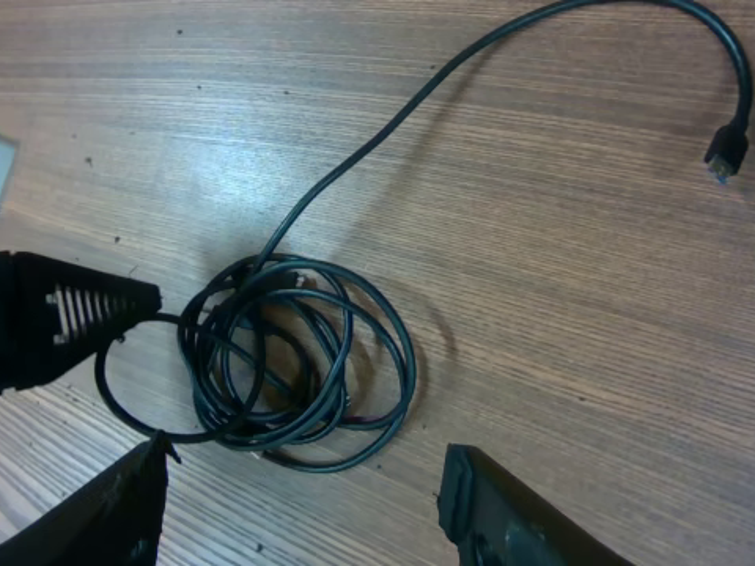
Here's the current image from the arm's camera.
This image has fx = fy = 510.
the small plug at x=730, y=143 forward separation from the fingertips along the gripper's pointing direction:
182 millimeters.
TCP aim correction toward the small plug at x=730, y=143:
Right: 204 millimeters / up: 30 millimeters.
